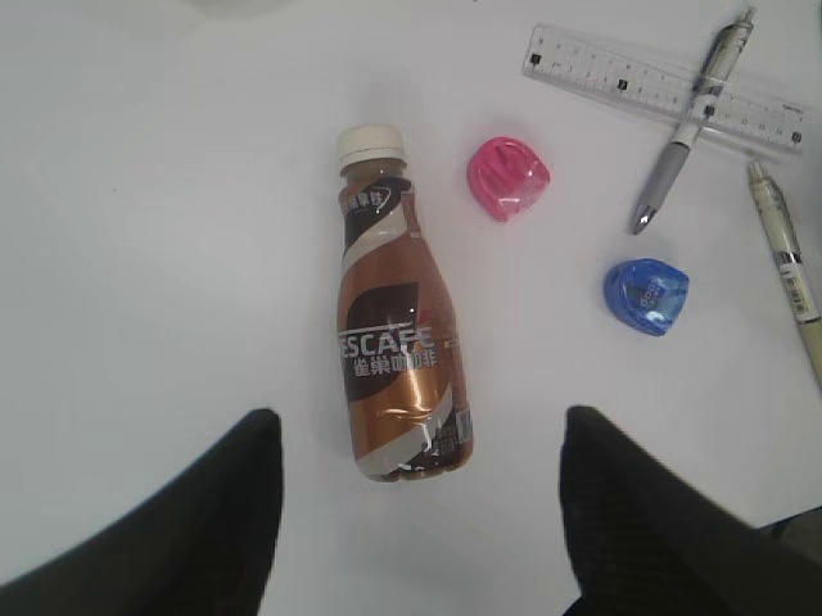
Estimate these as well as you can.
Scanning this photo from bottom to top, which do you reach first, the bottle at [401, 358] or the pink sharpener? The bottle
Rejecting the object shown higher in the frame, which of the bottle at [401, 358] or the pink sharpener would be chosen? The bottle
